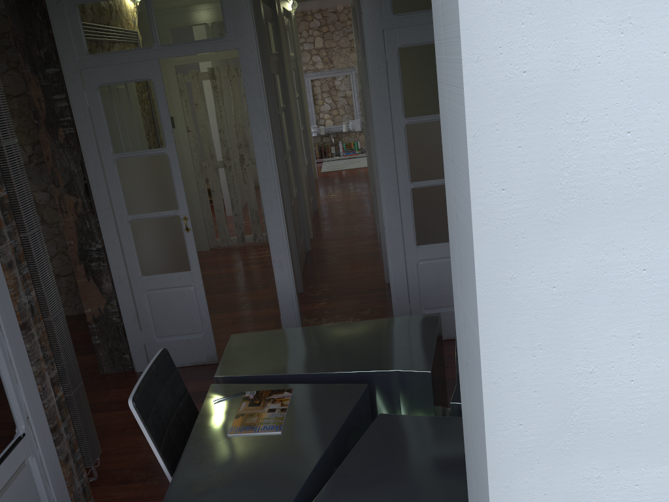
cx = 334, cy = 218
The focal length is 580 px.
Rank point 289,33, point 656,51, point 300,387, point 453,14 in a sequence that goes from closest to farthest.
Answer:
point 453,14
point 656,51
point 300,387
point 289,33

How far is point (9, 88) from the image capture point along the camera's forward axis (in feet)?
16.3

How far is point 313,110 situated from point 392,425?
33.6 feet

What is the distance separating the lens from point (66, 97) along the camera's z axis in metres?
3.78

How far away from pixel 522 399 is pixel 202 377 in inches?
134

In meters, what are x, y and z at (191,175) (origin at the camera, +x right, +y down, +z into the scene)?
(-1.68, -0.50, 6.76)

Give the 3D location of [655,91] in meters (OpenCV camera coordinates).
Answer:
(0.50, -0.20, 0.89)

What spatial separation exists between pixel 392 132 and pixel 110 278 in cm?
223

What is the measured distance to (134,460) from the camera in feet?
10.8

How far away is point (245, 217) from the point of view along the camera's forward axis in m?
8.31

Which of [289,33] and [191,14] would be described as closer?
[191,14]

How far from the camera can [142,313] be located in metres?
4.17

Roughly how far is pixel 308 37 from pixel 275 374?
997 cm

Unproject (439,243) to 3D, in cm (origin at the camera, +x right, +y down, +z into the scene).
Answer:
(72, 17, 400)

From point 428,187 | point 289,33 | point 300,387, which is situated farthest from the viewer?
point 289,33

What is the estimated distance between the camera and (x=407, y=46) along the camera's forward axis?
144 inches

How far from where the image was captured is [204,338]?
4.21 metres

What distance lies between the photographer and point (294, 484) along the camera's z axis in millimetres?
2000

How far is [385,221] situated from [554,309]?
2.96m

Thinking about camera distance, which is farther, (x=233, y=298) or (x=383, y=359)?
(x=233, y=298)

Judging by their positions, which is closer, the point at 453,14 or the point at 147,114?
the point at 453,14

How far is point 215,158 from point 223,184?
1.70 metres

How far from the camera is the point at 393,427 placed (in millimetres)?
2233
